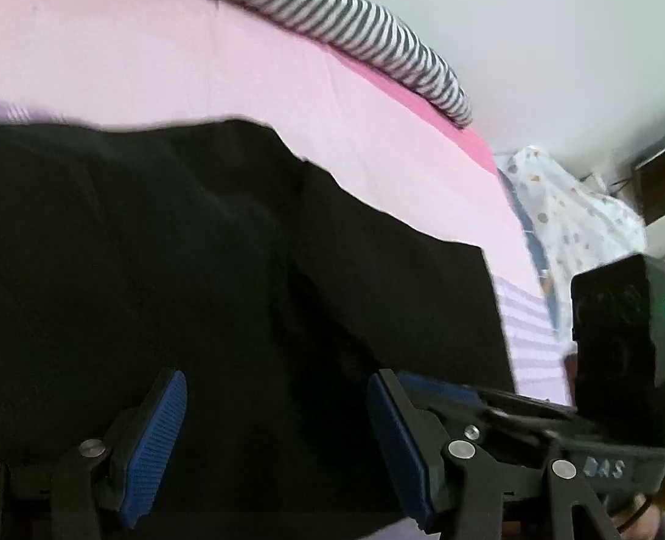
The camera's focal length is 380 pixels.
Q: Which has the lower depth value, the point at 558,325 or the black pants at 151,290?
A: black pants at 151,290
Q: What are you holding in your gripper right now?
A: Nothing.
Q: Checking: how far is the point at 542,362 from my camera right now? (Unit: mm)
A: 464
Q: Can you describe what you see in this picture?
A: A black piece of clothing or fabric lies on pink and striped lavender bedding in front of a gripper with blue pads, with a black-and-white striped roll behind it and a white spotted cloth off to the right.
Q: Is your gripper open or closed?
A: My gripper is open, with its two fingers apart.
